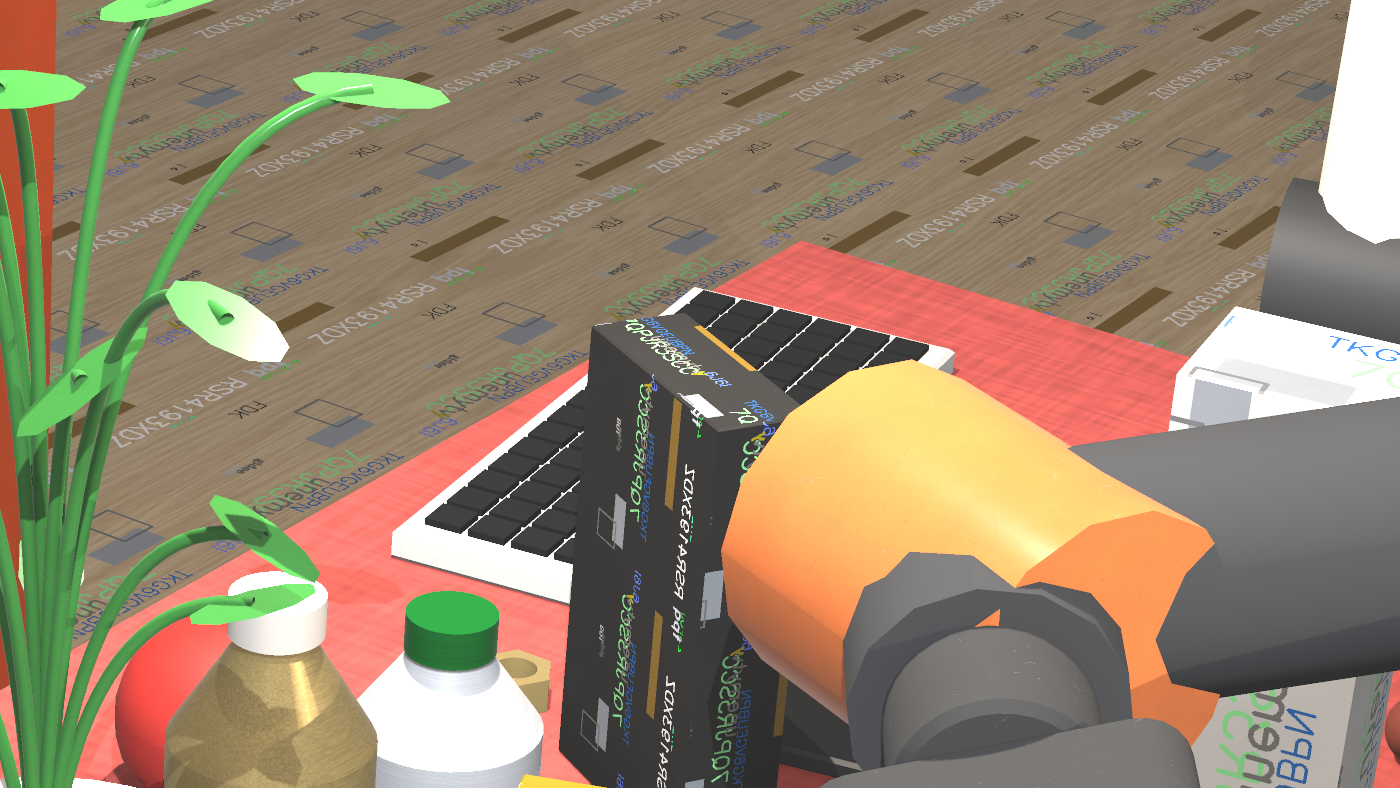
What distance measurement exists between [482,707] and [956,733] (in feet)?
0.744

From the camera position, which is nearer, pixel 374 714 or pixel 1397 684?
pixel 374 714

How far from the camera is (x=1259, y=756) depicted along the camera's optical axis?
4.423 ft

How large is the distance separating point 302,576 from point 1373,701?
46.6 cm

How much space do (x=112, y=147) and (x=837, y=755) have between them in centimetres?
258.3

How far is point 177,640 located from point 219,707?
0.171m

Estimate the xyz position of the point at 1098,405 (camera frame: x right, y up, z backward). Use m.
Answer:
(0.179, -0.005, -1.795)

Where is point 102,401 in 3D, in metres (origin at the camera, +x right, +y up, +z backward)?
(-0.155, -0.002, -1.039)

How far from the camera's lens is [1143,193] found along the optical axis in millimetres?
4063

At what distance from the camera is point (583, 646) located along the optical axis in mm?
1435

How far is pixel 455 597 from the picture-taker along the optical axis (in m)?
1.283

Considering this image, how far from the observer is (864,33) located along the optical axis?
175.21 inches

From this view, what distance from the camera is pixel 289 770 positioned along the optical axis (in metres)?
1.202

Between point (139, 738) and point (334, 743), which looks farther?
point (139, 738)

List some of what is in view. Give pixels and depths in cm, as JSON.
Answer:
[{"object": "box", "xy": [662, 566], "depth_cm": 137.3}]

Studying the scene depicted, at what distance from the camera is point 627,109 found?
4162mm

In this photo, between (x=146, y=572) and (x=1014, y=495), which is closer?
(x=146, y=572)

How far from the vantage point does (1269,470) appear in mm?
1177
